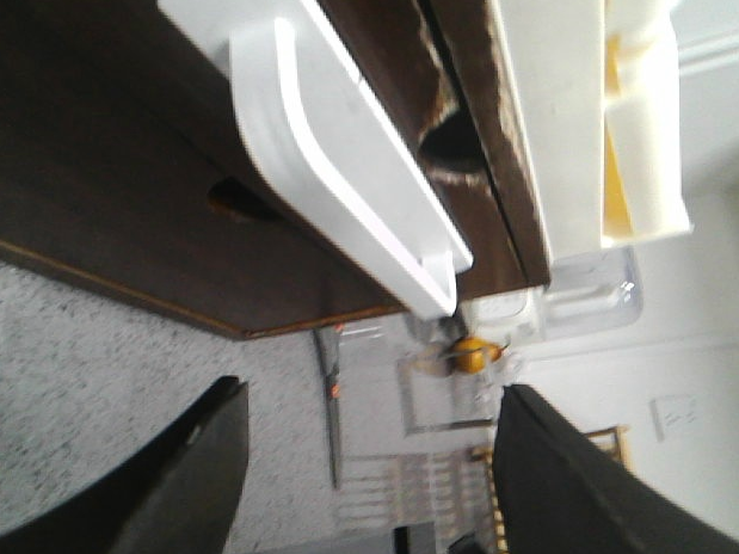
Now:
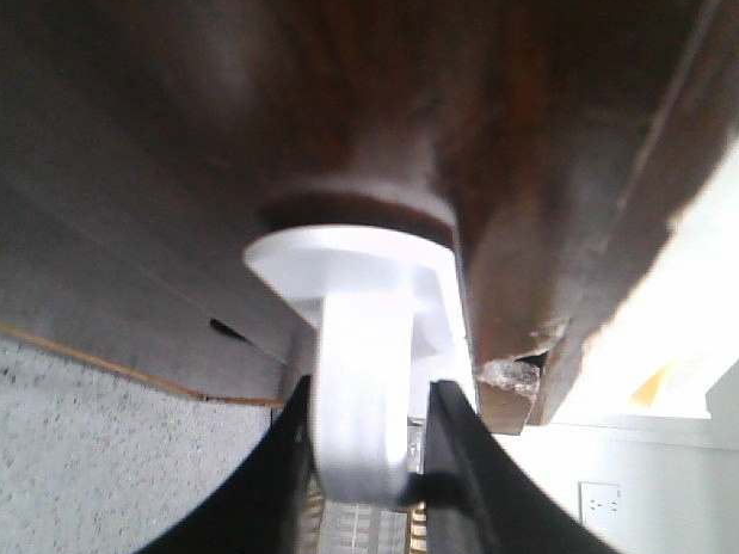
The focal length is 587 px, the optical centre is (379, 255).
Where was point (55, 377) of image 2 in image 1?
[108, 314]
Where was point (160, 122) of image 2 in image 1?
out of view
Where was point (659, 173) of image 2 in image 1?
out of view
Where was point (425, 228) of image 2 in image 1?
out of view
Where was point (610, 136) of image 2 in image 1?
out of view
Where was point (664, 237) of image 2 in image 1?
out of view
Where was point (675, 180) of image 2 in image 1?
out of view
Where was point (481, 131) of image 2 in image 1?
out of view
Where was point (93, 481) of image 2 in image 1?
[163, 405]
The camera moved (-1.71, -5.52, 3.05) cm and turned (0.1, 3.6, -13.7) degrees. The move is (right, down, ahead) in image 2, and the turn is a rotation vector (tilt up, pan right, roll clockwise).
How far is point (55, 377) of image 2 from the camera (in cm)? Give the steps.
Same point in image 1: (108, 314)
Lens distortion: small
With the camera's turn undone = (108, 314) rotated by (-0.1, -3.6, 13.7) degrees = (55, 244)
Parallax in y = 244 - 377 = -133 px
Pixels from centre = 244 - 255 = -11 px
Depth = (focal length × move down - pixels from centre × move ahead) / parallax = (587 × (-5.52) - (-11) × 3.05) / (-133) = (-3240.24 - (-33.55)) / (-133) = -3206.69 / (-133) = 24.1 cm
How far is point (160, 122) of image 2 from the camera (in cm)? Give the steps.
Same point in image 1: out of view, so can't triangulate
Depth by eye ≈ 6.5 cm
